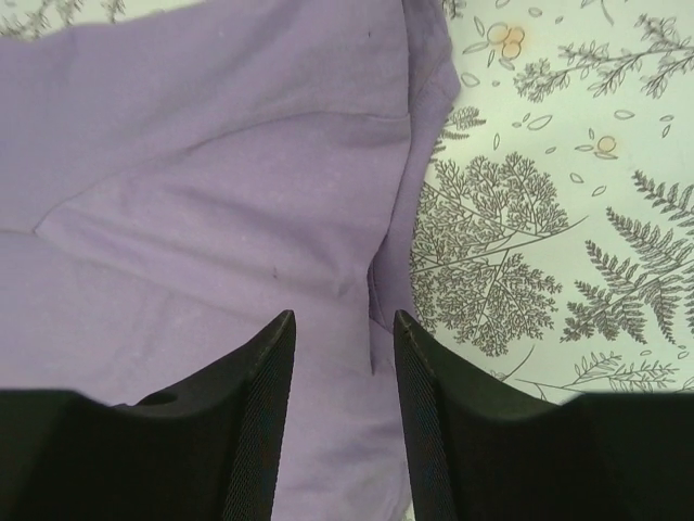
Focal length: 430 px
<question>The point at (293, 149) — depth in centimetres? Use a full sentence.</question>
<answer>Looking through the camera, the point at (293, 149) is about 22.3 cm away.</answer>
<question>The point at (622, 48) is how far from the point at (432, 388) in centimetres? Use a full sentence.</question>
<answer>The Euclidean distance from the point at (432, 388) to the point at (622, 48) measures 18.9 cm.</answer>
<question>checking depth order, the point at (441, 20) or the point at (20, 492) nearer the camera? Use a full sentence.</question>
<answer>Checking the point at (441, 20) against the point at (20, 492), the one with less depth is the point at (20, 492).</answer>
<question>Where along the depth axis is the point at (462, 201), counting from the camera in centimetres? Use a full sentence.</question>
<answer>The distance between the lens and the point at (462, 201) is 21.6 cm.</answer>
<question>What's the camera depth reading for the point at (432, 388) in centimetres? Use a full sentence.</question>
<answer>The range from the camera to the point at (432, 388) is 8.3 cm.</answer>
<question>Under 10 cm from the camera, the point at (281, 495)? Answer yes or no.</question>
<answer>No.</answer>
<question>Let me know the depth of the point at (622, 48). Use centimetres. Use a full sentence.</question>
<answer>The point at (622, 48) appears at a camera distance of 18.6 cm.</answer>
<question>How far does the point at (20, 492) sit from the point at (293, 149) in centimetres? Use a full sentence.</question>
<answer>The estimated distance from the point at (20, 492) to the point at (293, 149) is 20.8 cm.</answer>
